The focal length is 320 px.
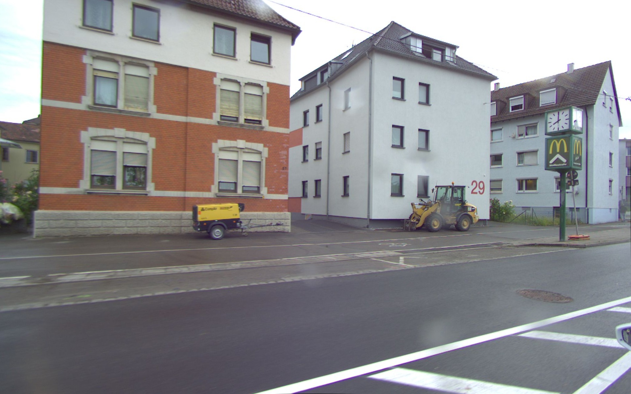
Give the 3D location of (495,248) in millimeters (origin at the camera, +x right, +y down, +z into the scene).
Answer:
(6521, 1725, 11912)

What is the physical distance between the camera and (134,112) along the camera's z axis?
13.4 m

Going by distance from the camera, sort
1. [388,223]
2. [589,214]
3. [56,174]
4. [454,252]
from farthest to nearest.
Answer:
1. [589,214]
2. [388,223]
3. [56,174]
4. [454,252]

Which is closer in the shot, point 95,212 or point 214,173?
point 95,212

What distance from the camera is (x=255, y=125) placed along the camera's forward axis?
15.5m

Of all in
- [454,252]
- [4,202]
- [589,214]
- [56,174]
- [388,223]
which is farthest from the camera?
[589,214]

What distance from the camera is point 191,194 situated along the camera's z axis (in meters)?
14.3

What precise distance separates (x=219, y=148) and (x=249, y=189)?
232 centimetres

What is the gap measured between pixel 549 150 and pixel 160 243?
1578 centimetres

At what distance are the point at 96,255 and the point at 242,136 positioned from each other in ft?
26.6

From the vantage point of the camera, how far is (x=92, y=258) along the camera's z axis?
8497 mm

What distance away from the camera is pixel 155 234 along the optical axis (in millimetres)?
13351

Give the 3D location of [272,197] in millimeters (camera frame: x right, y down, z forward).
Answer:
(-2225, -104, 15899)

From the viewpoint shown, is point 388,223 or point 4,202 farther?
point 388,223

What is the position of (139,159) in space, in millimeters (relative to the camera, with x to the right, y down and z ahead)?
(-7521, -1613, 13668)

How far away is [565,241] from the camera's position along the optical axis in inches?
492

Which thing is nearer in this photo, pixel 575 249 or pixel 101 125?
pixel 575 249

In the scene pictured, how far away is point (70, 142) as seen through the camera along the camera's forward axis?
12.5m

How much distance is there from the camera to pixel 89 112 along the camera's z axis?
12.8 m

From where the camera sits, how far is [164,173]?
1393 centimetres

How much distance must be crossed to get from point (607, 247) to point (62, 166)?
20368 mm

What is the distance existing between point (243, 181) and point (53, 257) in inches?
316

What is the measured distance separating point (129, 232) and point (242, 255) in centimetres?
654
